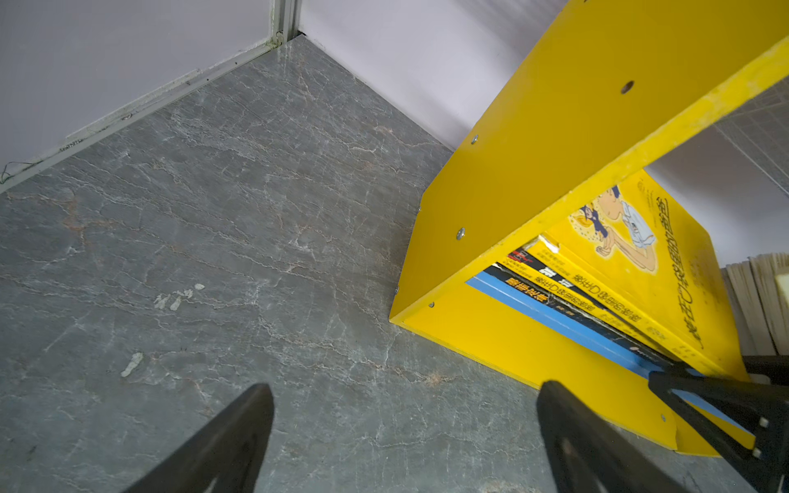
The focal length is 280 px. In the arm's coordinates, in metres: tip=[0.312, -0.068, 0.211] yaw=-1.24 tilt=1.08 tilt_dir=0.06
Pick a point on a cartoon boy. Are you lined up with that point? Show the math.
Cartoon boy: pixel (614, 208)
Going straight down, the gripper lands at: (298, 415)
Offset right in the picture ≈ 0.189 m
Offset up in the picture ≈ 0.132 m
Picture right, in the arm's axes = (cos(yaw), sin(yaw)) = (cos(-1.24), sin(-1.24)) = (0.325, -0.946)
Picture up, in the arm's axes = (-sin(yaw), cos(yaw)) = (0.946, 0.325)
Move = offset right * picture right + offset up * picture up = 0.189 * (0.325, -0.946) + 0.132 * (0.946, 0.325) = (0.186, -0.136) m
Goal = tip + move = (0.312, -0.068) + (0.186, -0.136) = (0.498, -0.204) m
Distance to move = sqrt(0.186^2 + (-0.136)^2) = 0.230 m
Lined up (within 0.02 m)? 0.230 >= 0.02, so no
